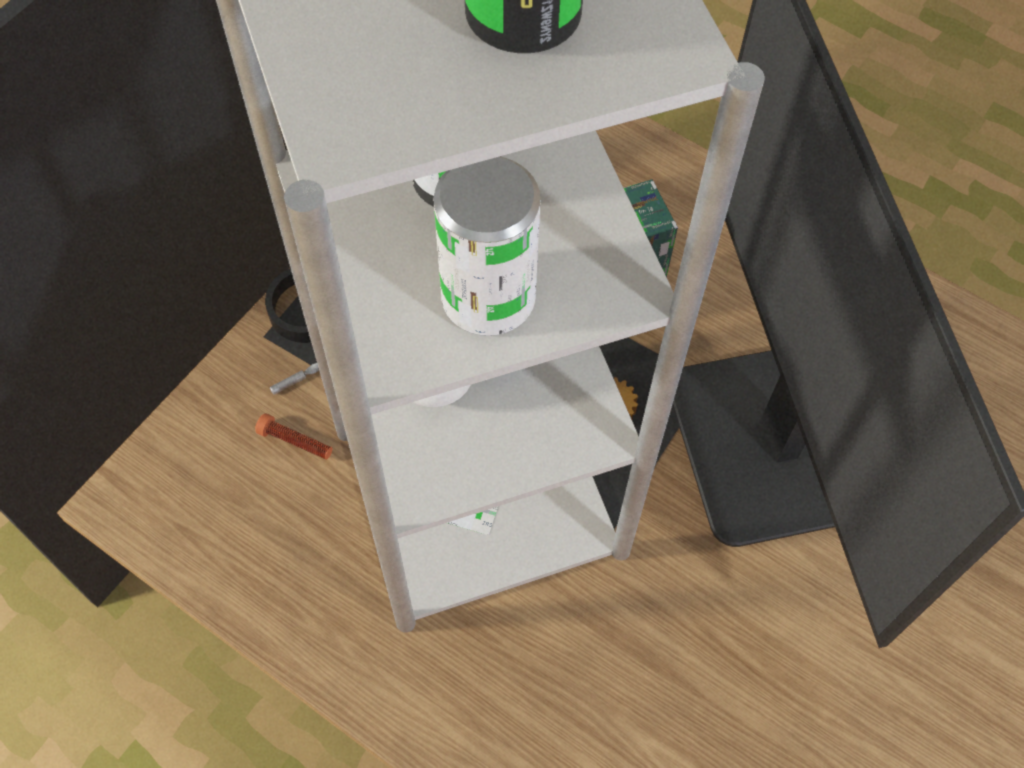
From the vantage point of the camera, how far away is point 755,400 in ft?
4.439

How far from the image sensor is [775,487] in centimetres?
130.4

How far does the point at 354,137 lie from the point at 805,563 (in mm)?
834

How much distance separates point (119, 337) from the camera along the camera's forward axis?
167.5 centimetres

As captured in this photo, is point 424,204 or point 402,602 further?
point 402,602

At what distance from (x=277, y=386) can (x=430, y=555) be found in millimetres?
268

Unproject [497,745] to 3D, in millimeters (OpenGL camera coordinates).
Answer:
(-14, -356, -1185)

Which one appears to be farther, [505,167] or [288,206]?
[505,167]

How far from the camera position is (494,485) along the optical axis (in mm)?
1042

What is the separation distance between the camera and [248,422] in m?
1.346

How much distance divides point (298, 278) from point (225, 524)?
0.368 meters

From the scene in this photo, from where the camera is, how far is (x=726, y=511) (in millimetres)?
1291

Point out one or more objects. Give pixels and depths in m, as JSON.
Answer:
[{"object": "monitor", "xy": [840, 357], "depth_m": 1.053}]

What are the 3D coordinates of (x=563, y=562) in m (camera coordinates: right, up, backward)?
(0.054, -0.187, -1.261)

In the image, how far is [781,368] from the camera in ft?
3.984

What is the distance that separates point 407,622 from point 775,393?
1.487 feet

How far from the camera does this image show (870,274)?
95.9 centimetres

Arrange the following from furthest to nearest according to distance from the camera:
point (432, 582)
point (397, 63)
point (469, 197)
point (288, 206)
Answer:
point (432, 582) > point (469, 197) > point (397, 63) > point (288, 206)
